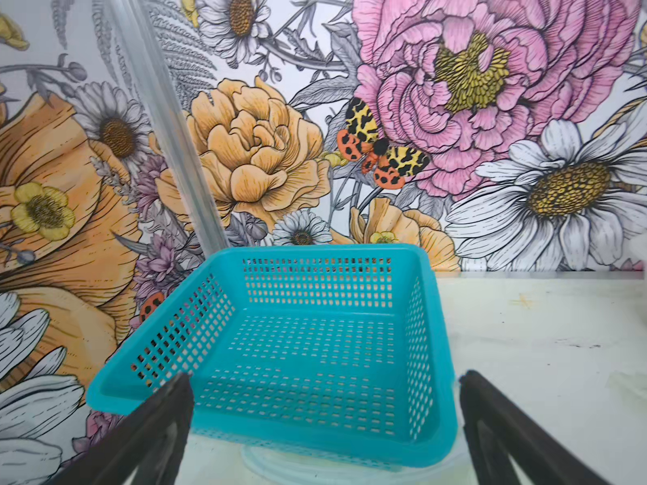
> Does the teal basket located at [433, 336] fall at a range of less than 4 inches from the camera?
no
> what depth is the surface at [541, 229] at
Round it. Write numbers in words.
eighteen inches
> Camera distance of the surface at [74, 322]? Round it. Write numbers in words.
fourteen inches
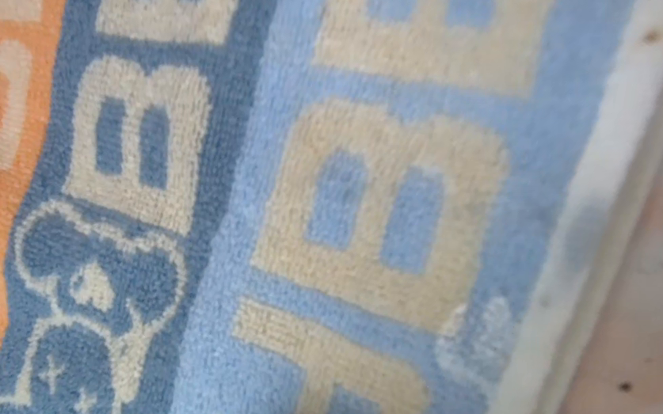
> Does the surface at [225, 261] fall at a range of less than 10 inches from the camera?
yes
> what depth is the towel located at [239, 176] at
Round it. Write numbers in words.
five inches
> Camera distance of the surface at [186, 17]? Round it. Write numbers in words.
five inches
